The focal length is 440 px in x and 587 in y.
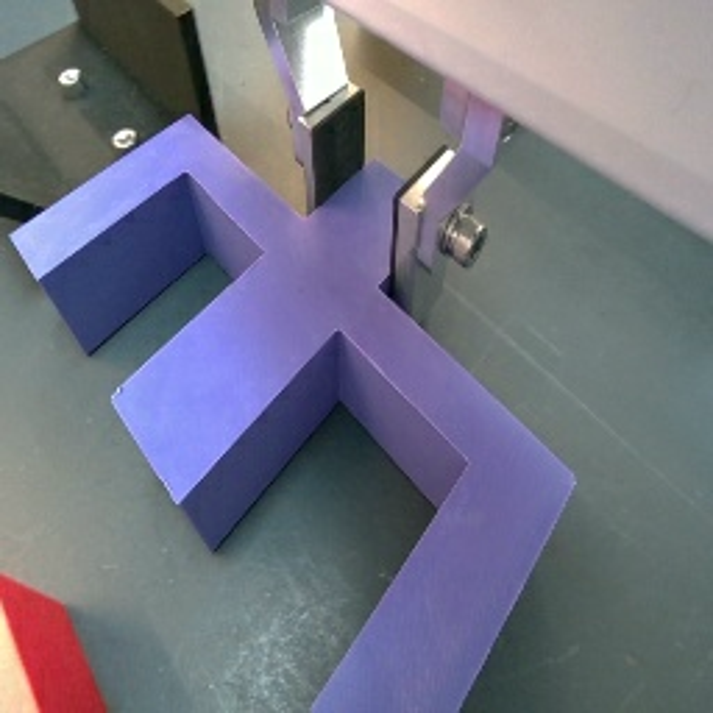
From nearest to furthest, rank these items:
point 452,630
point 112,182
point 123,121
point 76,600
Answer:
1. point 452,630
2. point 76,600
3. point 112,182
4. point 123,121

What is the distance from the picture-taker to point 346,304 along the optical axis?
13.1 cm

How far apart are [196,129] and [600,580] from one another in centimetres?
17.8

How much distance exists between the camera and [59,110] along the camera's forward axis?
0.199 metres

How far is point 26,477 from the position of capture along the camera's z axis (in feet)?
0.434

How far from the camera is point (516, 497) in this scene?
0.105 meters

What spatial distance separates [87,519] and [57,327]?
0.060m

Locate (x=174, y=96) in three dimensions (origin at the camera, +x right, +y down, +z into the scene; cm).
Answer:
(-7.5, -8.3, 18.5)

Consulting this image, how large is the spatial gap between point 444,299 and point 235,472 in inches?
3.48

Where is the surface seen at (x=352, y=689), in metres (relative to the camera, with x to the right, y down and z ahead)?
(0.001, 0.050, 0.086)

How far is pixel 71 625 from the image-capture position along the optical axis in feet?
0.374

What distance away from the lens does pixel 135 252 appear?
0.516ft

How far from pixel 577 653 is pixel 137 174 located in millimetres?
179

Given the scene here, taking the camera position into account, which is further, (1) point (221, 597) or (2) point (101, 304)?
(2) point (101, 304)

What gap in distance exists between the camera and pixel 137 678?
0.110 metres

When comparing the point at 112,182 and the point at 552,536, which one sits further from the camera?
the point at 112,182

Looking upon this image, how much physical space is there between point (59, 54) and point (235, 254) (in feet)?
0.491

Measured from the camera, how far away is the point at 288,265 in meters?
0.137

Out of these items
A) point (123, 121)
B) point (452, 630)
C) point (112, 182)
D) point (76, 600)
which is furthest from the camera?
point (123, 121)

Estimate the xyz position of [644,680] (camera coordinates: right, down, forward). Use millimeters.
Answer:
(75, 62, 110)

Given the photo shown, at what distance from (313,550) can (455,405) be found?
5.0 cm

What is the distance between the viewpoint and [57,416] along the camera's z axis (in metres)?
0.141

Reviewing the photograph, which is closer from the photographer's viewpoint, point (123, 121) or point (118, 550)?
point (118, 550)
